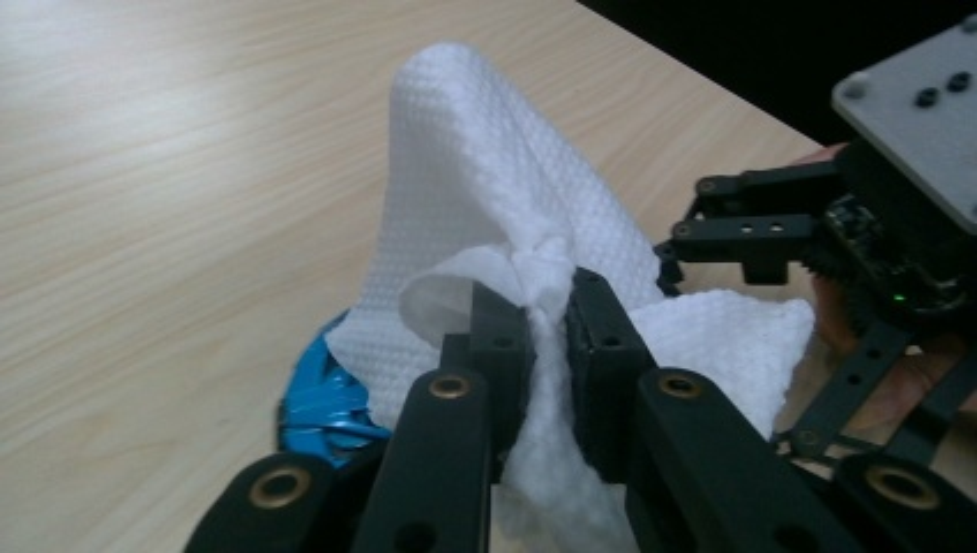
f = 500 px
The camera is 17.0 centimeters above the table.
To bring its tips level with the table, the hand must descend 8.1 centimeters.
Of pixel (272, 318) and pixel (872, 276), pixel (872, 276) is higher.
